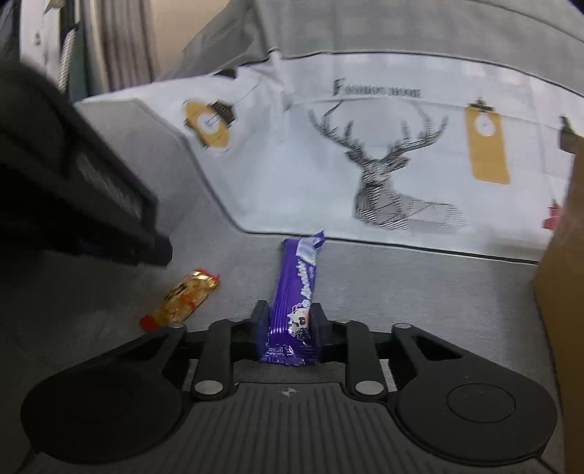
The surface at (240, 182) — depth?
28.0 cm.
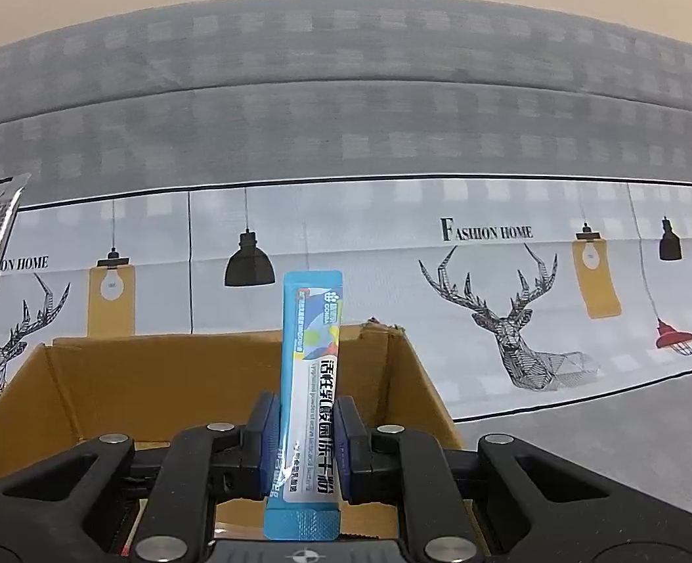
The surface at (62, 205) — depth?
54.6 cm.
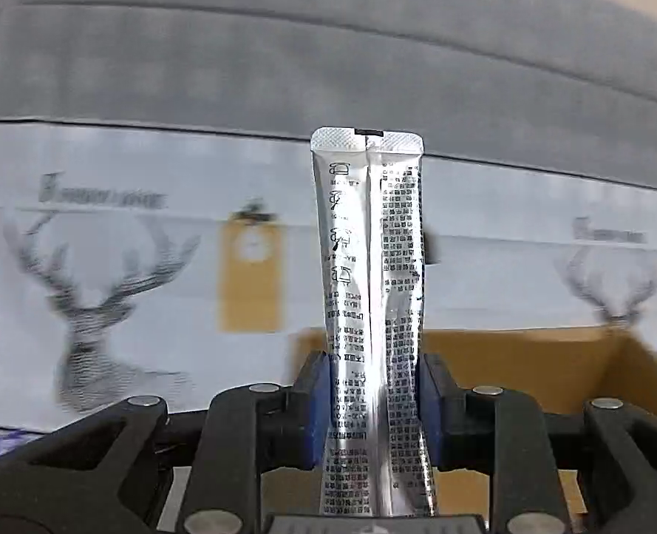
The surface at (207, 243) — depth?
53.2 cm.
